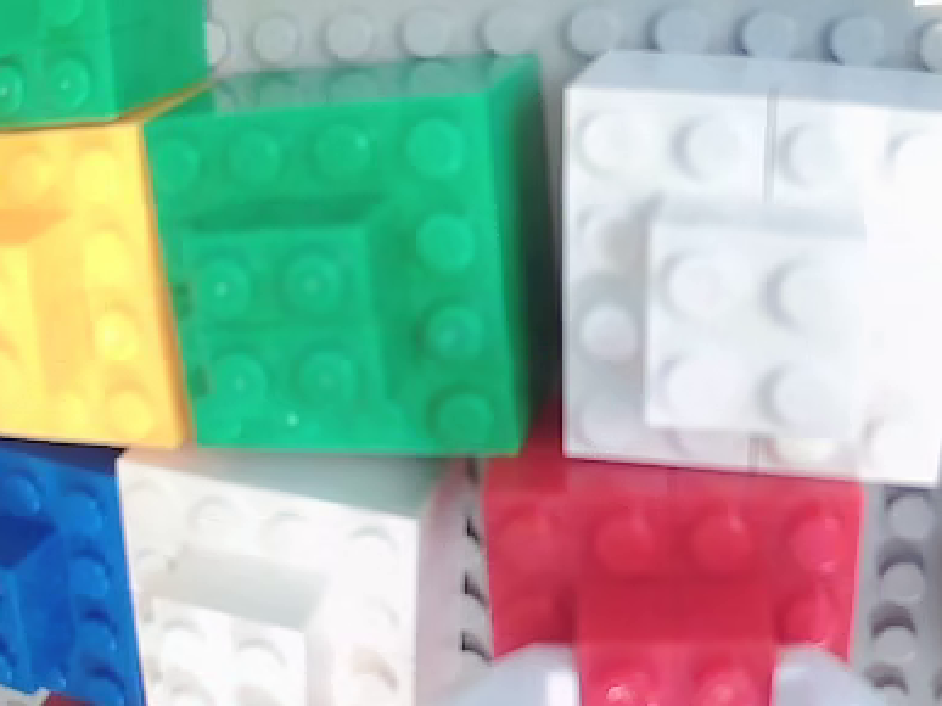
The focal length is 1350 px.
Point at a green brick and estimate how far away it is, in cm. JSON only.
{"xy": [354, 215], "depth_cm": 10.6}
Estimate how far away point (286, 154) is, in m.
0.109
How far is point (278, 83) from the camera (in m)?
0.118
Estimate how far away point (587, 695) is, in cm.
10.8
